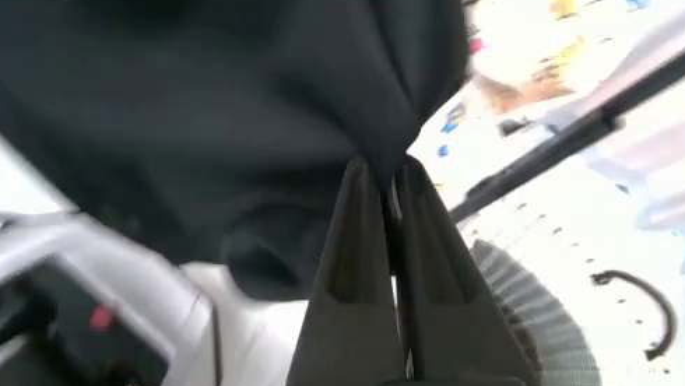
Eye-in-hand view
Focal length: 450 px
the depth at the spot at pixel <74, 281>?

737 millimeters

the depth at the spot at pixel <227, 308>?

792 millimeters

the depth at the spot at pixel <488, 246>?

900 millimeters

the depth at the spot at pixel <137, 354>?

726 millimeters

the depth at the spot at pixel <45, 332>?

732 millimeters

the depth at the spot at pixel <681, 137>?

1087 millimeters

